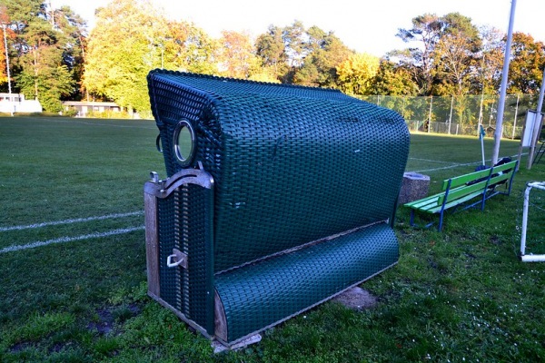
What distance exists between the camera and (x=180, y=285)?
2719 millimetres

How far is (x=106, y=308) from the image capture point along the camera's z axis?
9.73 feet

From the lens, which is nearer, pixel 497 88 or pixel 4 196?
pixel 4 196

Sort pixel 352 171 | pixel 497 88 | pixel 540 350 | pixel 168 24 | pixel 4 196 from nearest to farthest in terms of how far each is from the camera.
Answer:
pixel 540 350
pixel 352 171
pixel 4 196
pixel 497 88
pixel 168 24

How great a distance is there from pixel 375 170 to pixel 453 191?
226cm

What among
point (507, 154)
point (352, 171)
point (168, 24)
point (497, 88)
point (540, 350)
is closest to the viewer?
point (540, 350)

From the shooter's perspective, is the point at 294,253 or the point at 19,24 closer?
the point at 294,253

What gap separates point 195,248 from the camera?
2500mm

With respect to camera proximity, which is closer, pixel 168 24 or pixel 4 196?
pixel 4 196

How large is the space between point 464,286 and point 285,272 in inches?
73.5

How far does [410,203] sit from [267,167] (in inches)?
147

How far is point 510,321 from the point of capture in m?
2.95

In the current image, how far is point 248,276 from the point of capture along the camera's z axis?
2639mm

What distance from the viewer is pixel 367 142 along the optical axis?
3.32 m

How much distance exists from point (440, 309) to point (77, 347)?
2645mm

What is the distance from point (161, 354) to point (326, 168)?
1.71 m

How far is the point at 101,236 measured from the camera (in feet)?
14.8

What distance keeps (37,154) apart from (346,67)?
45.0m

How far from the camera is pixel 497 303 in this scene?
10.5 feet

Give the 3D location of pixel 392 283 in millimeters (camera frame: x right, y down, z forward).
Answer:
(1126, 956, 3598)

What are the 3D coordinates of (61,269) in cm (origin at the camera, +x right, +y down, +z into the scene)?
(-196, 81, 357)

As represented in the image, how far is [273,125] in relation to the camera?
99.1 inches

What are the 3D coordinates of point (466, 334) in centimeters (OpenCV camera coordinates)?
(140, 110, 277)
